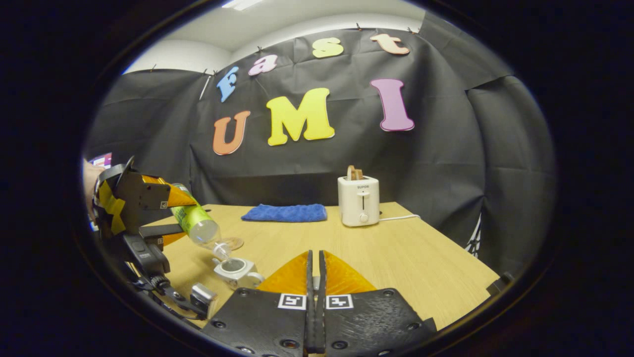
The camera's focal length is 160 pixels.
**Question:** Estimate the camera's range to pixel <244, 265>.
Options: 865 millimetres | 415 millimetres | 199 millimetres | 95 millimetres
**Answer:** 199 millimetres

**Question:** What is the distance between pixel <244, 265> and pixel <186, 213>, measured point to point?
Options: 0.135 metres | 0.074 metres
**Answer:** 0.135 metres

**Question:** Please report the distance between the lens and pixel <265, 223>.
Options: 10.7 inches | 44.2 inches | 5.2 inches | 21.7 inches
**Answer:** 21.7 inches

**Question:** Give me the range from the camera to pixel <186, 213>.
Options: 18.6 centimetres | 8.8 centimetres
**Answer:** 18.6 centimetres

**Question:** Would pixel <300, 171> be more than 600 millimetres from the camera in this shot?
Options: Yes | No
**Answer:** Yes

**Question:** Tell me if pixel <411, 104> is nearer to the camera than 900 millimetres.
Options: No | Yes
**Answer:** Yes

